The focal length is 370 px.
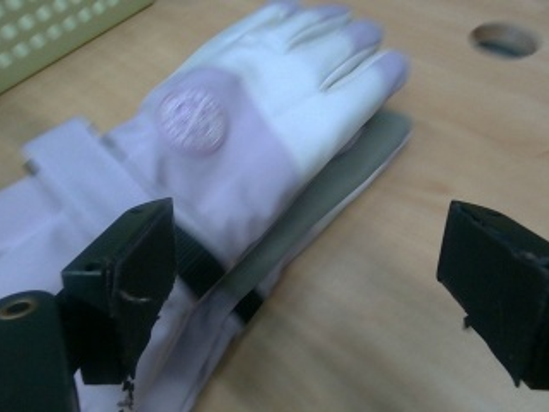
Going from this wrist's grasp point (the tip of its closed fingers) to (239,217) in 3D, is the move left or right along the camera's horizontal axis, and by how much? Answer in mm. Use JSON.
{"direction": "left", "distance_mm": 22}

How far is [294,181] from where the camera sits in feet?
0.52

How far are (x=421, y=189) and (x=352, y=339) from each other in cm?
9.8

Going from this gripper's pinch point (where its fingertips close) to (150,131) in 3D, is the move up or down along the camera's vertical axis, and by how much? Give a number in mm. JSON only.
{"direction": "up", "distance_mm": 38}

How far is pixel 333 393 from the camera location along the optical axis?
0.16 metres

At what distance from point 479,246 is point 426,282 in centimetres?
11.6

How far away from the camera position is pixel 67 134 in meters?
0.15

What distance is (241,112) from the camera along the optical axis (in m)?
0.17

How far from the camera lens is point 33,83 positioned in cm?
29.7

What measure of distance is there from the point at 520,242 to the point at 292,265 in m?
0.13

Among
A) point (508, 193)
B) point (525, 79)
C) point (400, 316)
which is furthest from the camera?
point (525, 79)

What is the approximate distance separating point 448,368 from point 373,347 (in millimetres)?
33

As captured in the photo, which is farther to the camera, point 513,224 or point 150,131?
point 150,131

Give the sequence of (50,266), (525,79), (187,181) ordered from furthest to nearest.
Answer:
(525,79)
(187,181)
(50,266)

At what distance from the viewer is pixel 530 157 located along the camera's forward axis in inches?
8.99

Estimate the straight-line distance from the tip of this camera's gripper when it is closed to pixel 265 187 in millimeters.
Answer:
46

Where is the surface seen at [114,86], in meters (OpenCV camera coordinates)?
(-0.126, -0.093, 0.290)

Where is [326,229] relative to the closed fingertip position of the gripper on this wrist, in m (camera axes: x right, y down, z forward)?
(0.021, 0.006, 0.095)

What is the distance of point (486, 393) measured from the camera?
0.16 m

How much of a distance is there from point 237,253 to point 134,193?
46 millimetres

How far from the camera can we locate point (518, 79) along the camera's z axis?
0.884 ft

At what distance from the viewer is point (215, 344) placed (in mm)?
169

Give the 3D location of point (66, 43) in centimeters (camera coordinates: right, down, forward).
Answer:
(-17.6, -13.7, 31.0)

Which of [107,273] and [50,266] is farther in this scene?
[50,266]

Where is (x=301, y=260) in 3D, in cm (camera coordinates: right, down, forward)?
(1.4, 2.9, 19.8)

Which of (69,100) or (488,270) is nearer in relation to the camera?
(488,270)

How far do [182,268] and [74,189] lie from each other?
57mm
